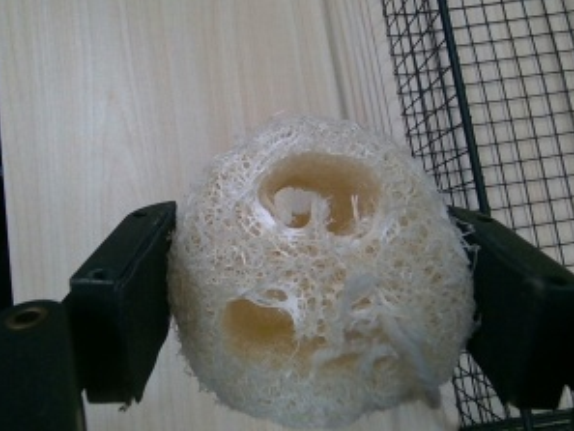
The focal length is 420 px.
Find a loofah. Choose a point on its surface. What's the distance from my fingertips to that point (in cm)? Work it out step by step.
Where the fingertips would meet: pixel (297, 223), depth ≈ 11.2 cm
Loofah: pixel (319, 279), depth ≈ 7.4 cm
Forward = object depth - fingertip depth = 7.4 - 11.2 = -3.8 cm
Right of the fingertips ≈ 0.1 cm
Down from the fingertips ≈ 0.8 cm
Distance = √(forward² + right² + down²) = √((-3.8)² + 0.1² + 0.8²) = 3.9 cm
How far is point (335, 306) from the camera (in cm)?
7.3
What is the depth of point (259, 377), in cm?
7.5
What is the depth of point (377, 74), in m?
0.26
